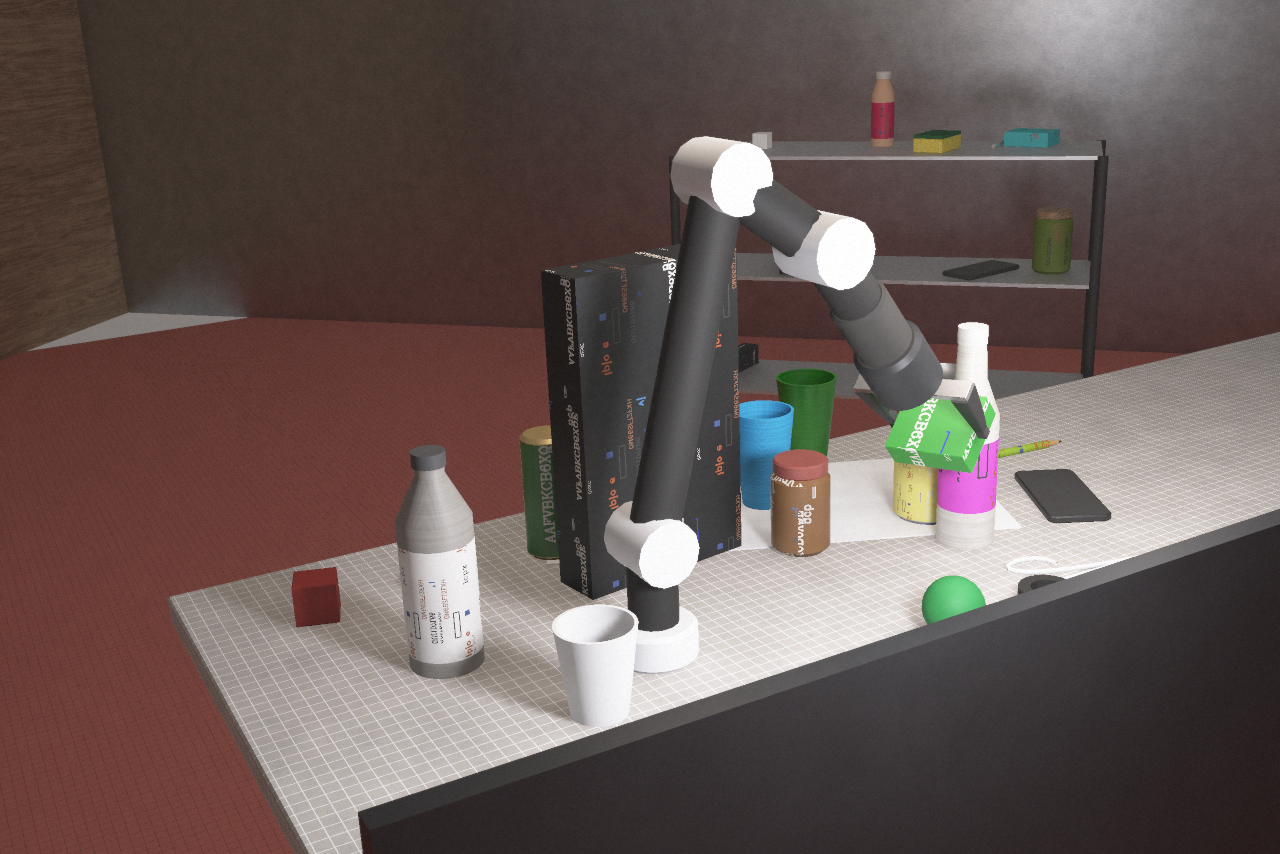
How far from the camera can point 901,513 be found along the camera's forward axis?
1478mm

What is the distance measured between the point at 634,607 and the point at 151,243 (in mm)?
5079

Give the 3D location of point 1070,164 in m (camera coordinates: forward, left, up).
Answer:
(4.557, -1.451, 0.885)

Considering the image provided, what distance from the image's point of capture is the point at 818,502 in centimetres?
137.9

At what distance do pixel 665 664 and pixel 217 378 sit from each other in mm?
3976

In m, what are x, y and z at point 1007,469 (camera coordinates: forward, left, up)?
(1.621, -0.440, -0.051)

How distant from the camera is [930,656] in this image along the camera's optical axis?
90.2 cm

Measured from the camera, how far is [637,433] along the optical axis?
130.8 centimetres

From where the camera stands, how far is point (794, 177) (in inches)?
190.66

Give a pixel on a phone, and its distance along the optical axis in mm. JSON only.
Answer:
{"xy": [1062, 496], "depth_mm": 1511}

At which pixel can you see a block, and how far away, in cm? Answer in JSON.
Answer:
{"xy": [316, 597], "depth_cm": 129.0}

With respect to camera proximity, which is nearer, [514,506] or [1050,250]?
[1050,250]

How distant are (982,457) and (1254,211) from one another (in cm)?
356.9

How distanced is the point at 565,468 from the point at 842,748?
1.642 ft

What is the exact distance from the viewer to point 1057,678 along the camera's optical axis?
973 mm

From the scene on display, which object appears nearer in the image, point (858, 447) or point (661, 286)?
point (661, 286)

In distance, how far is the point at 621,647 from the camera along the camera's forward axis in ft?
3.54

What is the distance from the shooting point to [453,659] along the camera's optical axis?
1185 mm

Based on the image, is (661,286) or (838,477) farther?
(838,477)
